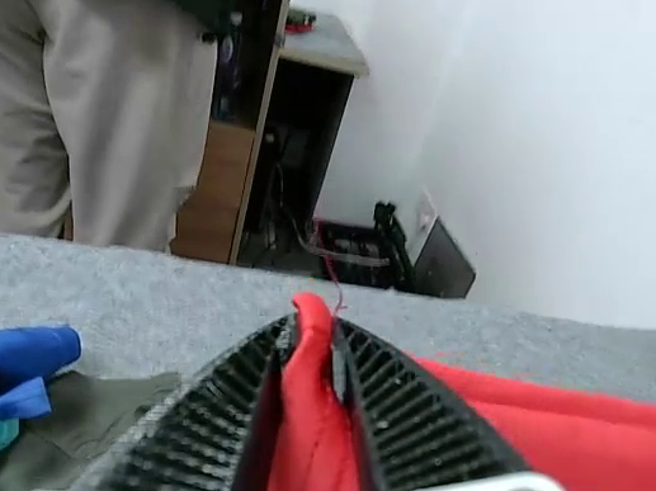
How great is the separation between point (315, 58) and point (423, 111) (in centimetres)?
35.6

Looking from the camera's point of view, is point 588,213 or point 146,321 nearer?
point 146,321

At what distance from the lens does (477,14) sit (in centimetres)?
130.0

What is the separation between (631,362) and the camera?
0.638 m

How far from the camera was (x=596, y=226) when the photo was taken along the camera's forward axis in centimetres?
94.3

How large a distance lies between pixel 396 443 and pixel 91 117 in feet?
2.663

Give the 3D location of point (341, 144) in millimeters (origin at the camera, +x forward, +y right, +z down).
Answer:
(1539, 37, -273)

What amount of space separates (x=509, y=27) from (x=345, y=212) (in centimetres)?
67.3

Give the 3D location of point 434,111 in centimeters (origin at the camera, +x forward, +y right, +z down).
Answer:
(149.7, 27.9, -35.3)

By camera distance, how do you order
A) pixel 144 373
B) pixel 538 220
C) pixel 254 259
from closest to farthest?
pixel 144 373 < pixel 538 220 < pixel 254 259

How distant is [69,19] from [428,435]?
78.8 centimetres

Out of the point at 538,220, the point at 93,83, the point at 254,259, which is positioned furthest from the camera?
the point at 254,259

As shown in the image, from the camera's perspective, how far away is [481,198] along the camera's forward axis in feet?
4.171

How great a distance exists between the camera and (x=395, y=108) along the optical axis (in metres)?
1.495

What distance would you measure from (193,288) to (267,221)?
100.2 cm

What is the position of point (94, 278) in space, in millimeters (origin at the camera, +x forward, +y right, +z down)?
(598, -239, 34)

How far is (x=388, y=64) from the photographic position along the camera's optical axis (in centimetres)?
147.7

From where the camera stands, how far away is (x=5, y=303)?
1.795ft

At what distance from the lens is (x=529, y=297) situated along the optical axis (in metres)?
1.099

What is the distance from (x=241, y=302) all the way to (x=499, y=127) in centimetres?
80.9

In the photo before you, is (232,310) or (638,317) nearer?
(232,310)

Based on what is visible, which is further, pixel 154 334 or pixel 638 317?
pixel 638 317

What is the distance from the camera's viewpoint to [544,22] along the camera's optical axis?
3.511 feet
